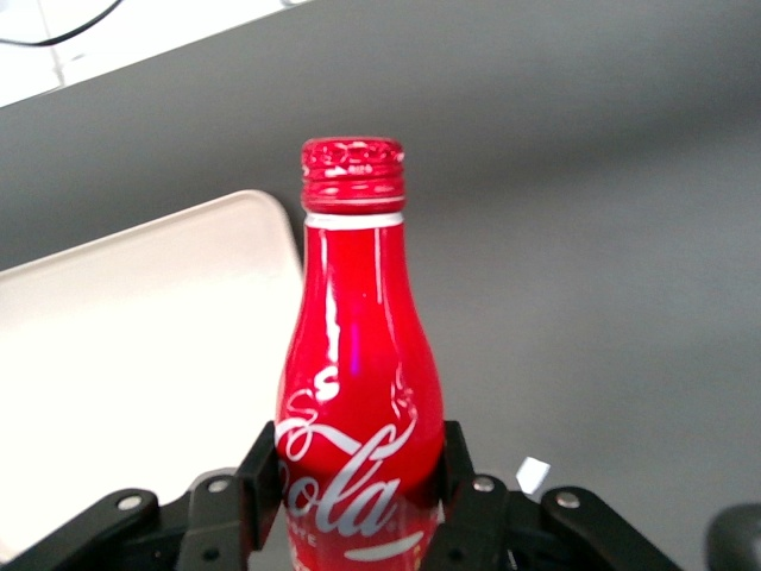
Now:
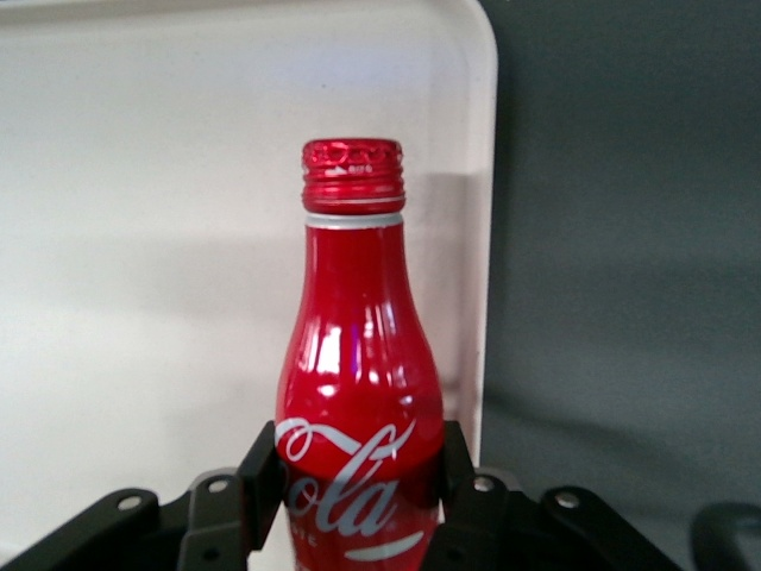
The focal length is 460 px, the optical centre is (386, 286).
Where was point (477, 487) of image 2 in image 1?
on the gripper
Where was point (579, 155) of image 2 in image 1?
hidden
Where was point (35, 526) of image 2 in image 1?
hidden
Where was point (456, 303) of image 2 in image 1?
hidden
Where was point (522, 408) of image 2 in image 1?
hidden
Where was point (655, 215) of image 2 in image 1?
hidden
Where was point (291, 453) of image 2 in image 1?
moved
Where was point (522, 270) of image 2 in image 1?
hidden
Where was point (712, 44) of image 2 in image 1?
hidden
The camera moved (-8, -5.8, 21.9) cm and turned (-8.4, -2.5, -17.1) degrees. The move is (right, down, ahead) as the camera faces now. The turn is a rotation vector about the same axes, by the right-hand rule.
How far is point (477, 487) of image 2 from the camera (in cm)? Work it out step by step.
Match in image 1: it moves with the camera, so can't triangulate
Depth ≈ 10.4 cm
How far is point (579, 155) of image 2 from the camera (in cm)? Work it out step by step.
Match in image 1: hidden, so can't triangulate
Depth ≈ 16.6 cm
